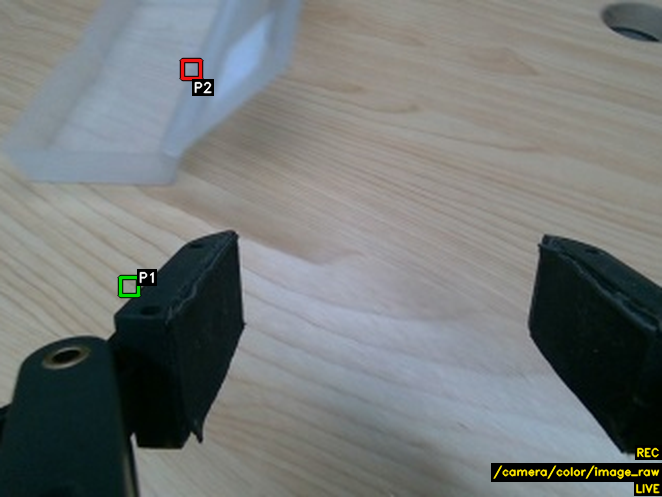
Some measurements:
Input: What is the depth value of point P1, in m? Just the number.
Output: 0.177
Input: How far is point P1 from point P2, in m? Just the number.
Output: 0.140
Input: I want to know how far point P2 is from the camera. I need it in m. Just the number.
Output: 0.255
